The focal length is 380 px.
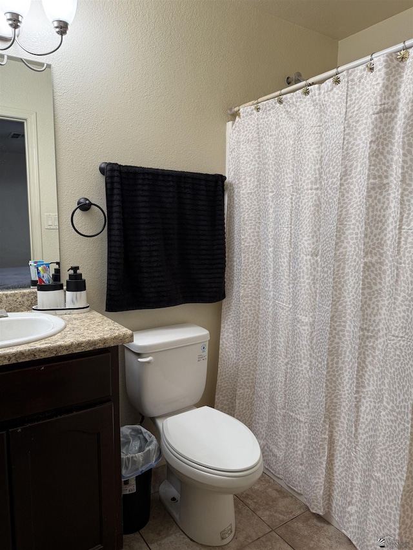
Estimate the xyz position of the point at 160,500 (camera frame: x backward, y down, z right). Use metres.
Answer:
(-1.81, 1.08, -0.22)

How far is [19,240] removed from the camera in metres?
1.55

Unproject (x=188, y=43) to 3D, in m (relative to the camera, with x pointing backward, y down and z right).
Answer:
(-1.89, -1.15, -0.09)

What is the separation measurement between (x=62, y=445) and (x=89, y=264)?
80 centimetres

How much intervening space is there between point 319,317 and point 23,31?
1.67 meters

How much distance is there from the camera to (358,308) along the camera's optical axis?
148 centimetres

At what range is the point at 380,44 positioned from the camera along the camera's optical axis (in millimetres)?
2191

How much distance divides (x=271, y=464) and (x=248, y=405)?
311mm

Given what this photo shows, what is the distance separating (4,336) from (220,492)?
37.7 inches

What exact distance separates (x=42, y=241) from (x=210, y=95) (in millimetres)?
1139

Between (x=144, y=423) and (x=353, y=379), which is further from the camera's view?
(x=144, y=423)

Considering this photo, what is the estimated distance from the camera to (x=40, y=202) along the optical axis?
1579mm

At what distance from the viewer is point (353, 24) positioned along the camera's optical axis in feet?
7.30

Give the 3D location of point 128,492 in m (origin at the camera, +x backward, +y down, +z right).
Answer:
(-1.55, 0.89, -0.32)

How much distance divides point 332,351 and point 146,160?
1.22 meters

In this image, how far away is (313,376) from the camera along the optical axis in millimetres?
1688

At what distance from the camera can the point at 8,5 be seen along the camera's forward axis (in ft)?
4.30

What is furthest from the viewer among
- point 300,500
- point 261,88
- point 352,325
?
point 261,88

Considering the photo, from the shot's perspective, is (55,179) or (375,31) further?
(375,31)

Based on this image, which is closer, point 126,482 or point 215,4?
point 126,482

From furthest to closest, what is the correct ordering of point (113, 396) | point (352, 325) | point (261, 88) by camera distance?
point (261, 88)
point (352, 325)
point (113, 396)

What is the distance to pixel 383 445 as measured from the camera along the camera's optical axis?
1.41 metres

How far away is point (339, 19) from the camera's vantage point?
2.17 metres
